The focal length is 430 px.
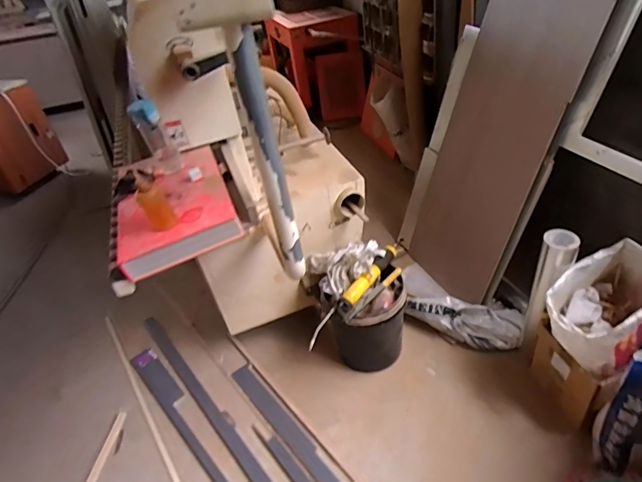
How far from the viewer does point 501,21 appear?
162.8cm

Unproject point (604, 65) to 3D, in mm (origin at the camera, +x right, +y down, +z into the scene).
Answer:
(872, -540, 1283)

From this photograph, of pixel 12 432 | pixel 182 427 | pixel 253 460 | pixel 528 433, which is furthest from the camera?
pixel 12 432

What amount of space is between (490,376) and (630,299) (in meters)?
0.546

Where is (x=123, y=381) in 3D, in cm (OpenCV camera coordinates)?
(-84.3, 60.6, 189.1)

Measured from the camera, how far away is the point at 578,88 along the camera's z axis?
1348 millimetres

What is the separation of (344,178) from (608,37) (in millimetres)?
925

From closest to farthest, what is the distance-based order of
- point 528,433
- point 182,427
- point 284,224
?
point 284,224
point 528,433
point 182,427

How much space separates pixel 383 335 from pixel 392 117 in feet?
4.724

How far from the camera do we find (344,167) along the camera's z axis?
5.376ft

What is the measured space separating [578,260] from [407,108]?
1.505 metres

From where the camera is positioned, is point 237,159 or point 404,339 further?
point 404,339

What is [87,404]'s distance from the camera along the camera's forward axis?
1.847m

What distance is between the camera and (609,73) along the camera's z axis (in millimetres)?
1281

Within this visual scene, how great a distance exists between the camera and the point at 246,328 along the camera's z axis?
5.813 feet

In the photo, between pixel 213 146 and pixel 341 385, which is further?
pixel 341 385

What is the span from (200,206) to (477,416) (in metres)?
1.127

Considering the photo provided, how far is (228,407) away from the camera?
5.492ft

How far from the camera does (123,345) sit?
2065 mm

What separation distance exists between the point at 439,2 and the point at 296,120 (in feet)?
3.270

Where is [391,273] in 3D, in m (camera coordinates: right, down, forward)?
(0.268, 0.122, 1.589)

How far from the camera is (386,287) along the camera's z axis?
1.564 meters

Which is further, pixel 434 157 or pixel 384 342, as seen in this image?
pixel 434 157
